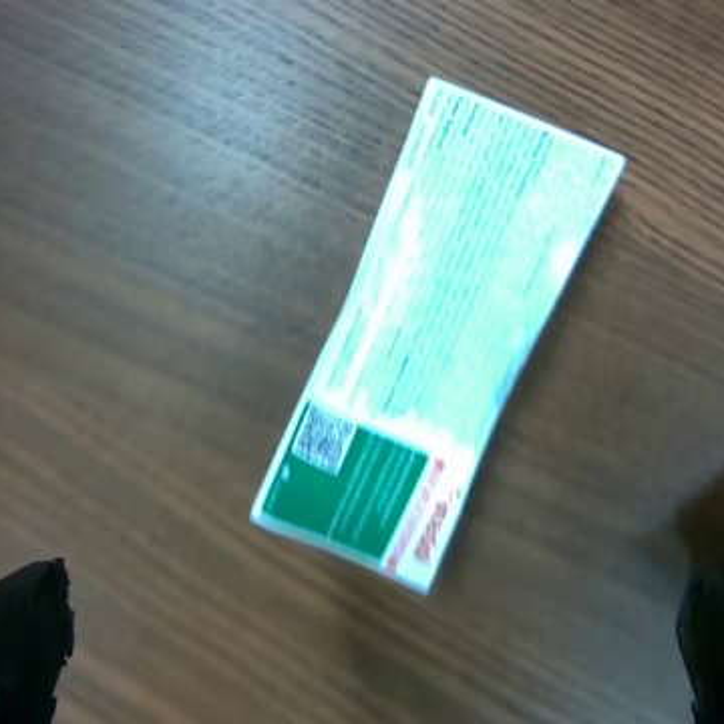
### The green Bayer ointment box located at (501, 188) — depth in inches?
Roughly 6.2 inches

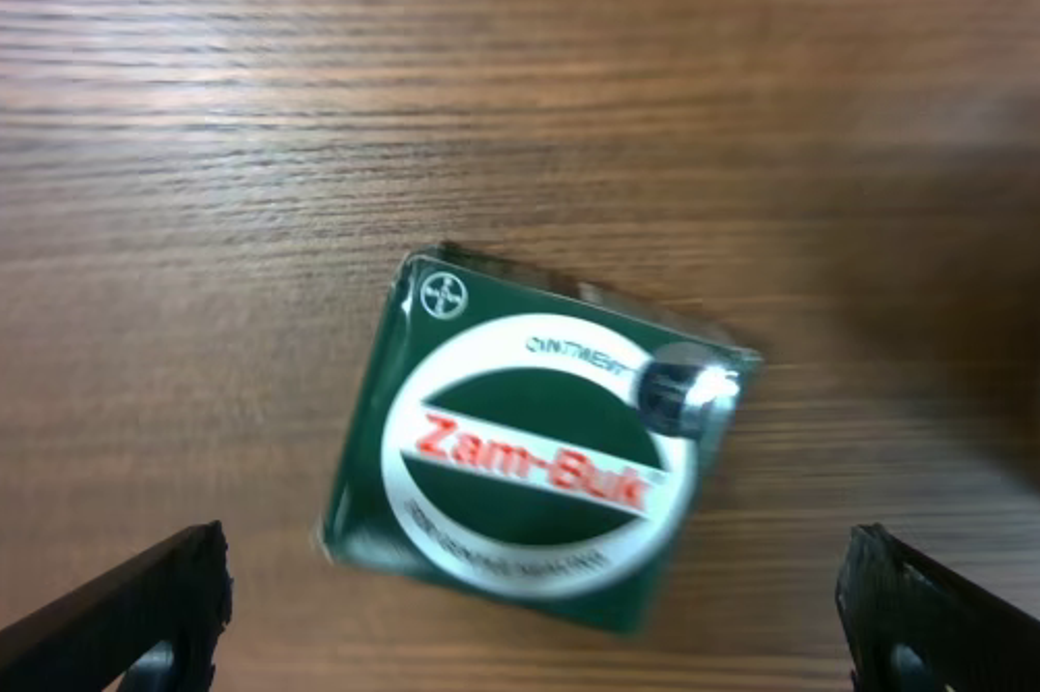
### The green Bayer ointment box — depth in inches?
Roughly 4.7 inches

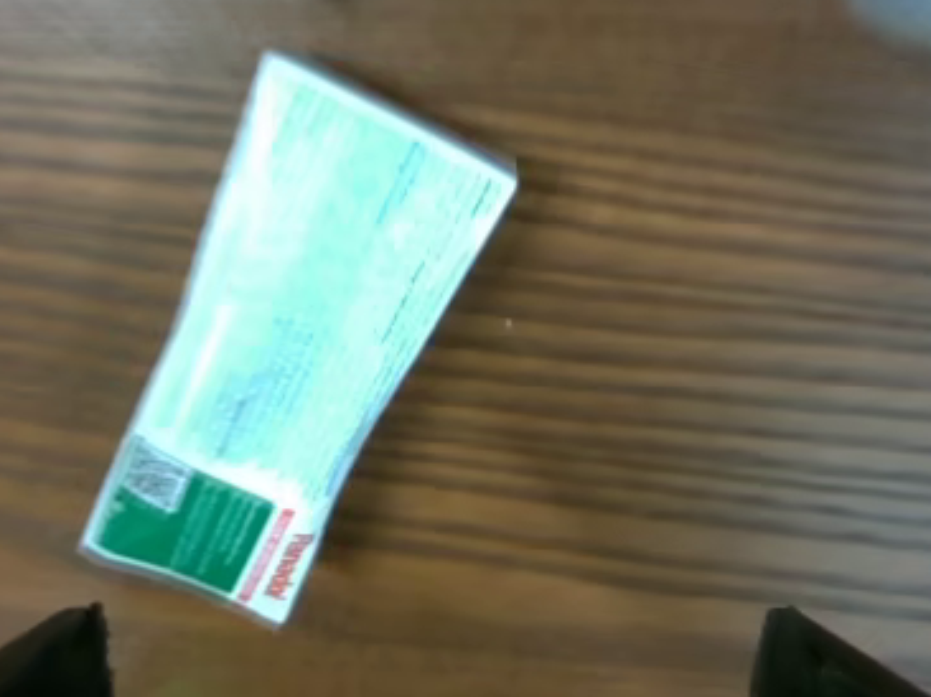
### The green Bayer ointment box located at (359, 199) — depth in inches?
Roughly 5.9 inches

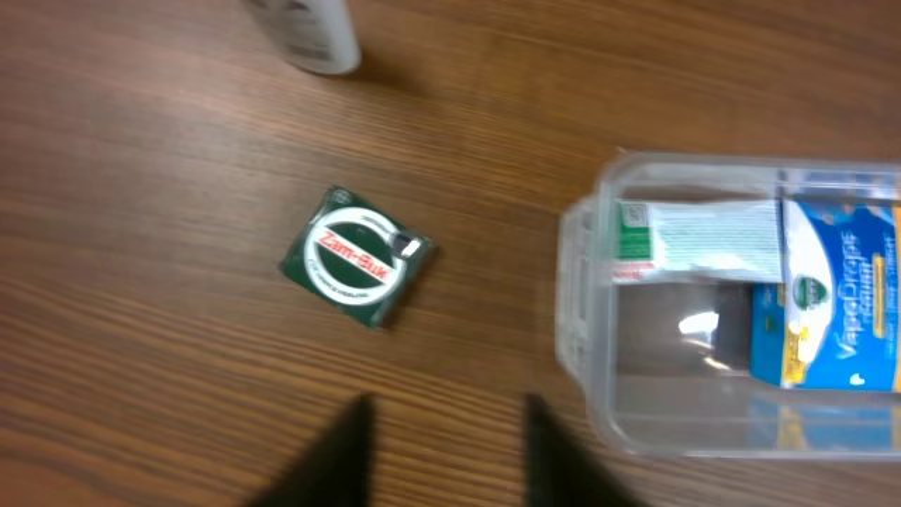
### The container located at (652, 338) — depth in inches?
Roughly 11.7 inches

